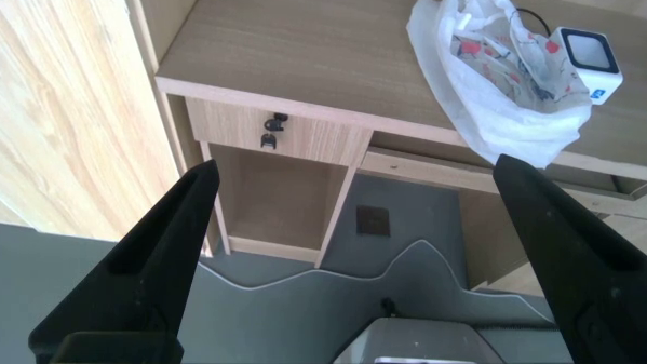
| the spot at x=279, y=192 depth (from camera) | 1.06 m. |
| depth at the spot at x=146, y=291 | 0.08 m. |
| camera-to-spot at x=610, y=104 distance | 0.61 m. |
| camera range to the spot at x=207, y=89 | 0.47 m. |
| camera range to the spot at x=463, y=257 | 1.17 m. |
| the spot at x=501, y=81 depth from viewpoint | 0.58 m. |
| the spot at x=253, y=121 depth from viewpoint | 0.53 m. |
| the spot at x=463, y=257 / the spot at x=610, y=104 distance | 0.69 m. |
